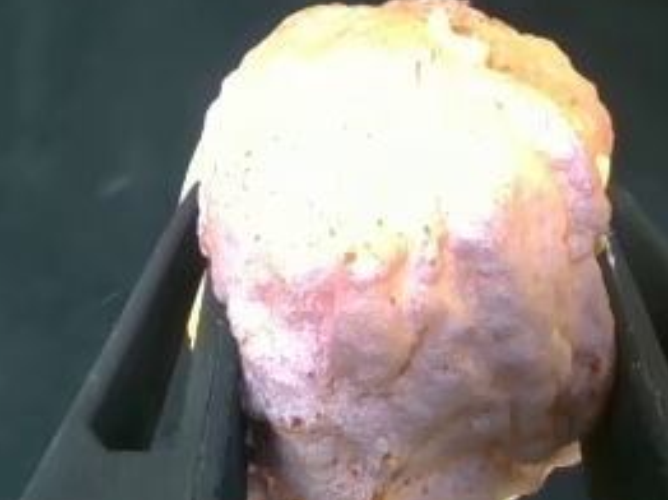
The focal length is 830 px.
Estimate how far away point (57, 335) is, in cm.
20.3
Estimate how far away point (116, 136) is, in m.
0.19
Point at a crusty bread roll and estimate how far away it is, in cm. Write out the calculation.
Pixel: (406, 149)
Opposite edges: (212, 284), (600, 284)
Size in the image = 600 - 212 = 388 px
True size ≈ 4.4 cm
Distance = focal length × true size / size in the image = 830 × 4.4 / 388 = 9.4 cm
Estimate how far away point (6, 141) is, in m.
0.19
